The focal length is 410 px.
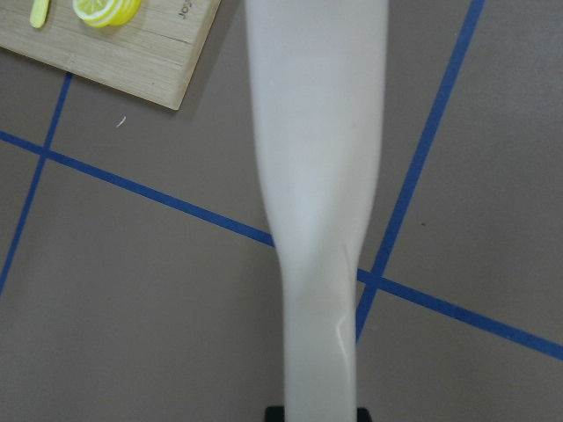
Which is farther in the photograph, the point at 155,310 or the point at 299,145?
the point at 155,310

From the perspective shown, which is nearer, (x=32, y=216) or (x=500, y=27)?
(x=500, y=27)

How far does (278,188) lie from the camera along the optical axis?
0.565 feet

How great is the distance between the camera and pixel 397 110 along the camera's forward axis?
0.343 m

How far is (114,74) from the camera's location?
1.413ft

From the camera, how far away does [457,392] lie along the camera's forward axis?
31.4 cm

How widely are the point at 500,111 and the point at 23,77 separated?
0.519 meters

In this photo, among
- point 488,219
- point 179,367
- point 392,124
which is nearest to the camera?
point 488,219

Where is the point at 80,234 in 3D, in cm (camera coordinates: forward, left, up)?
(44.2, 22.0, -2.7)

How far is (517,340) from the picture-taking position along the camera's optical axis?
30.3 cm

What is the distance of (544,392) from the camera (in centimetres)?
29.5

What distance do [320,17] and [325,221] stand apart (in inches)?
3.42

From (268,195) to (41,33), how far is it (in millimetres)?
445

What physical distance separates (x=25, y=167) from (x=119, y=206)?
14.4cm

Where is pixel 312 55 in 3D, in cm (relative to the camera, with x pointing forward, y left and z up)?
(17.2, -1.3, 6.5)

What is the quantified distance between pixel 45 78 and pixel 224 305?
345 millimetres

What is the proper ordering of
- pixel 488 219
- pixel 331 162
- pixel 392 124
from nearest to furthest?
pixel 331 162, pixel 488 219, pixel 392 124

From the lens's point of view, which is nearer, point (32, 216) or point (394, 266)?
point (394, 266)

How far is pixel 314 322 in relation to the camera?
16.1cm

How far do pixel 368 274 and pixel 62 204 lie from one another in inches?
13.50

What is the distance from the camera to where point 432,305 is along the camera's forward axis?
1.061 ft

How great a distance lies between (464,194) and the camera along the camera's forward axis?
322 mm

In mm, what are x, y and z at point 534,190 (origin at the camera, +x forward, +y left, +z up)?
(306, -190, 15)
